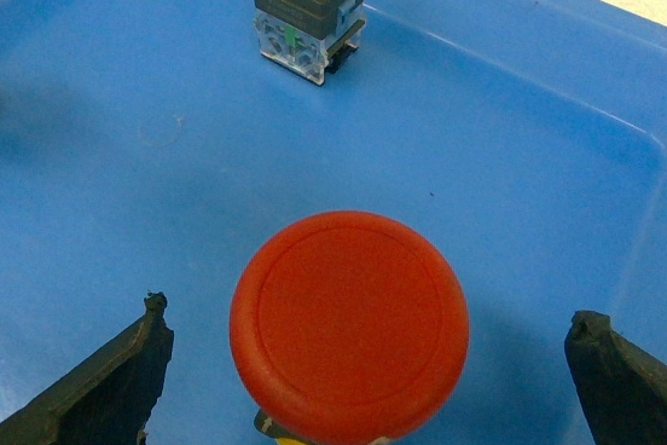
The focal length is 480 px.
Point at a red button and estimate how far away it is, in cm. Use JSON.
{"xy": [349, 330], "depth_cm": 7.7}
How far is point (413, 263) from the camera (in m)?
0.08
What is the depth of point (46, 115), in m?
0.19
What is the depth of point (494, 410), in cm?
14.0
